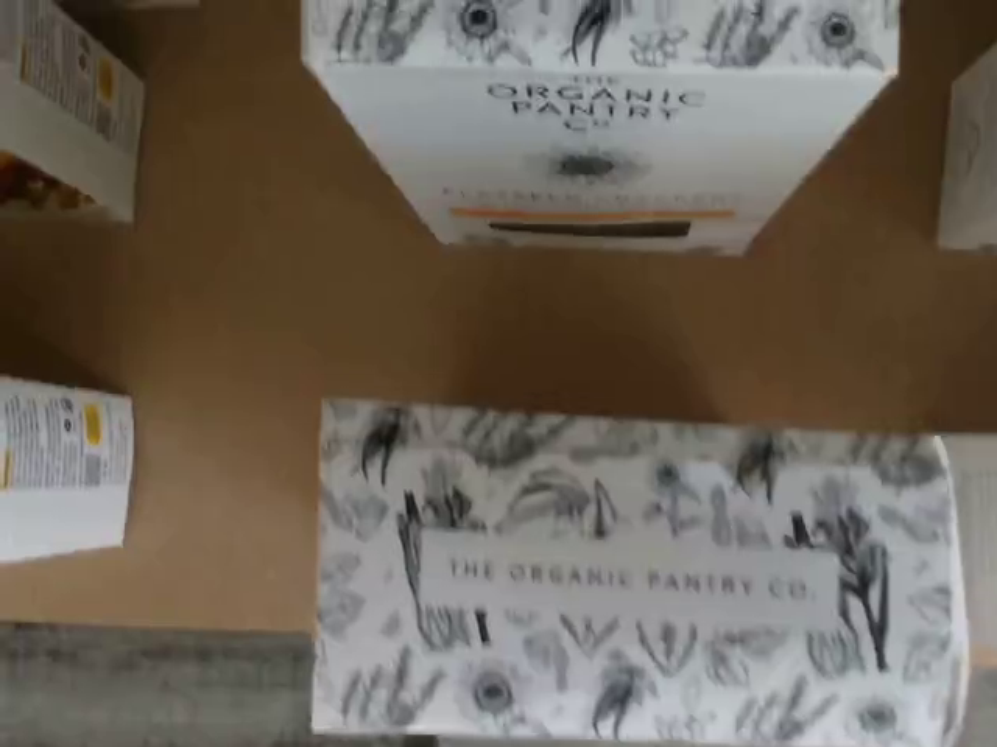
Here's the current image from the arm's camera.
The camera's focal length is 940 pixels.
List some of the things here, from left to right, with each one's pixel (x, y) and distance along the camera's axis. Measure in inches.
white patterned box: [483, 573], 7.0 in
white patterned box: [658, 125], 8.8 in

